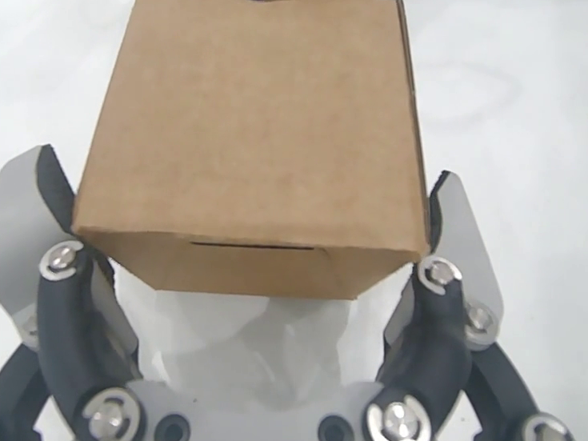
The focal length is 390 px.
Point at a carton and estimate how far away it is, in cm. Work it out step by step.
Pixel: (258, 137)
Endpoints: (98, 123), (418, 130)
Apparent size = sqrt((418 - 98)**2 + (130 - 123)**2) = 320 px
True size ~ 8.0 cm
Distance = focal length * true size / apparent size = 390 * 8.0 / 320 = 9.8 cm
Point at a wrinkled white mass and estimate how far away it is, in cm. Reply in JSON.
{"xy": [252, 342], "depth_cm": 14.8}
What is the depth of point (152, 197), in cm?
8.6
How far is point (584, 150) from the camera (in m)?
0.182
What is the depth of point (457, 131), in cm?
18.8
